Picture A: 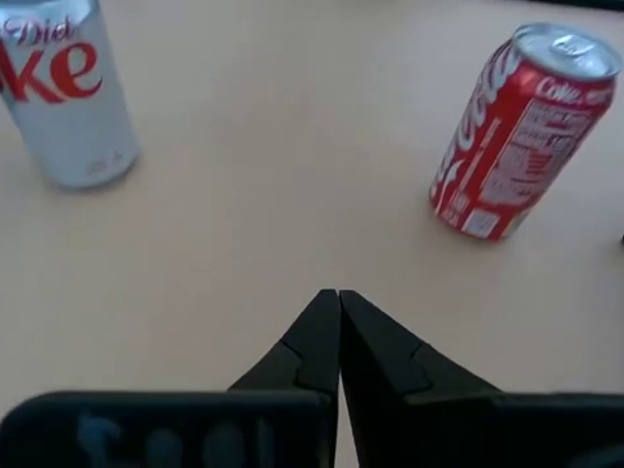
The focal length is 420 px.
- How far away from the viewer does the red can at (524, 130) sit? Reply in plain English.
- Maybe 21.5 centimeters.
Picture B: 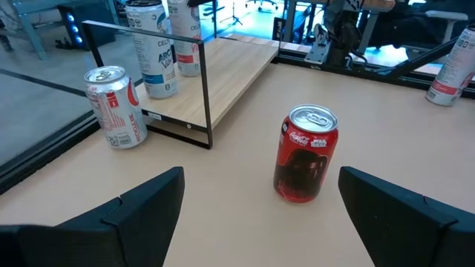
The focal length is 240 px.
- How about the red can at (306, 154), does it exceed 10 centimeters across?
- No.
